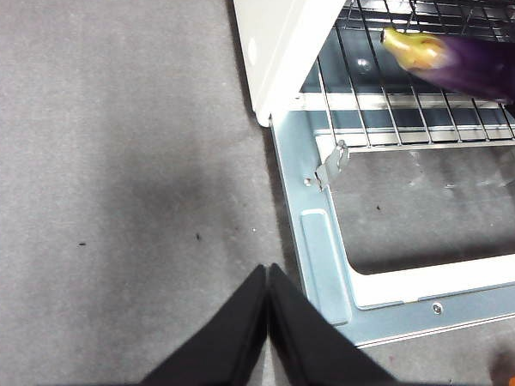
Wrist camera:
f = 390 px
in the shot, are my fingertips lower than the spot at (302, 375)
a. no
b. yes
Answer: a.
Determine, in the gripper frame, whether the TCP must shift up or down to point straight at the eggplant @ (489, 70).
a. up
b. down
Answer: a.
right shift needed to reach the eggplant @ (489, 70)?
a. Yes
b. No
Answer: a.
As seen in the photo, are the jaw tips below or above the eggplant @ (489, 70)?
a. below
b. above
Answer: a.
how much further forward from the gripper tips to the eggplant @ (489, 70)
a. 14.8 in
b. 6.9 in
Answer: b.
